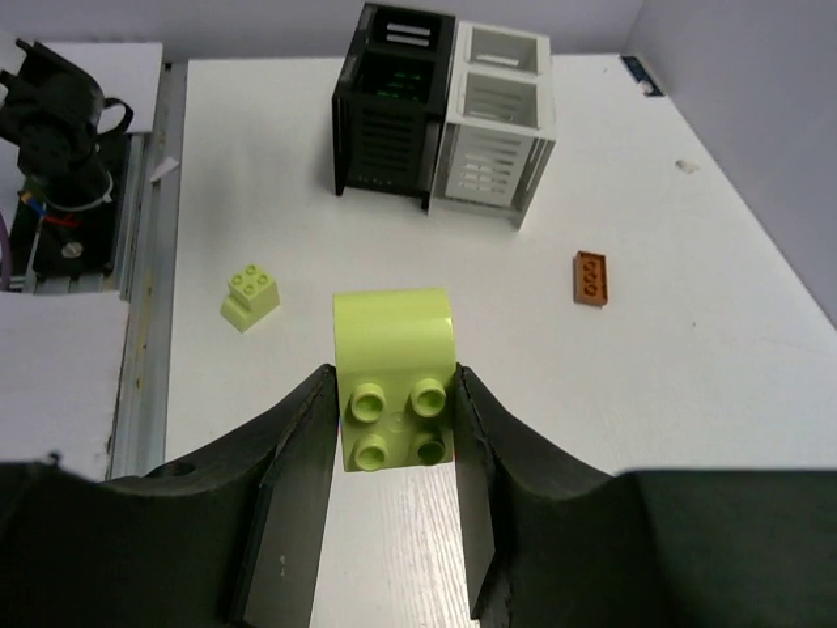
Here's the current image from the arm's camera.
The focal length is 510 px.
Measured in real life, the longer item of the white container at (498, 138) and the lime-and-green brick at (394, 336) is the white container.
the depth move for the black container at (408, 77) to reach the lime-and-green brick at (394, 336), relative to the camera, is closer
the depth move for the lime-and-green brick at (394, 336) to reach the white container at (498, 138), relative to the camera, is farther
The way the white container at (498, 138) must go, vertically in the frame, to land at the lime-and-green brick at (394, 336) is down.
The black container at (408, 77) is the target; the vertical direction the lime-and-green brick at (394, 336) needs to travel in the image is up.
